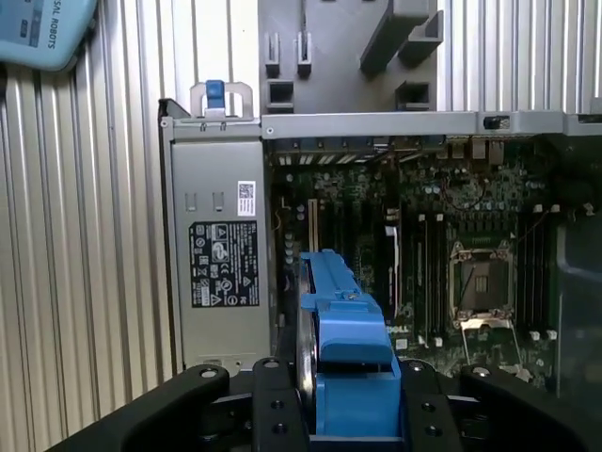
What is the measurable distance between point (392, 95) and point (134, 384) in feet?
1.511

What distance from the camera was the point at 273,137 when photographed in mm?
264

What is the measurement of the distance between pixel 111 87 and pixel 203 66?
0.108m

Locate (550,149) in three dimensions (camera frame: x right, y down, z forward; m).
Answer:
(0.277, -0.090, 0.410)

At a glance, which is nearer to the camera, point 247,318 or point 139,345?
point 247,318

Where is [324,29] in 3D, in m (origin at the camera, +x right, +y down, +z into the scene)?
(0.025, -0.228, 0.420)

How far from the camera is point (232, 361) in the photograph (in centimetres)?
28.0

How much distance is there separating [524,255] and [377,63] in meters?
0.277

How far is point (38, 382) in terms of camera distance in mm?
438

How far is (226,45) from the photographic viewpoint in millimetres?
424

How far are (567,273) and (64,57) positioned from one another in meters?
0.607

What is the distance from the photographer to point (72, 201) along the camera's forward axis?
428mm

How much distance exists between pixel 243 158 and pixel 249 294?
99 mm

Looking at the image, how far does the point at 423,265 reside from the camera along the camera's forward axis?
1.380ft

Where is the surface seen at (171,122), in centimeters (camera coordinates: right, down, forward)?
(-9.2, -7.6, 26.2)

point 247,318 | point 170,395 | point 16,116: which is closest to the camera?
point 170,395

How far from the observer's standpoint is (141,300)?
439 mm

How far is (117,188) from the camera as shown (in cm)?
42.9

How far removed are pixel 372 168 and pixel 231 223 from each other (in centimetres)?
20.4

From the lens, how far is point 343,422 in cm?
10.0

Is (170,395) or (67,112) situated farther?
(67,112)

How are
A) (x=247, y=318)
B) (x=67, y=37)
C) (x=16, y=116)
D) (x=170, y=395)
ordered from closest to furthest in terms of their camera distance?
1. (x=170, y=395)
2. (x=247, y=318)
3. (x=67, y=37)
4. (x=16, y=116)

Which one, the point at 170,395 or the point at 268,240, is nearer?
the point at 170,395
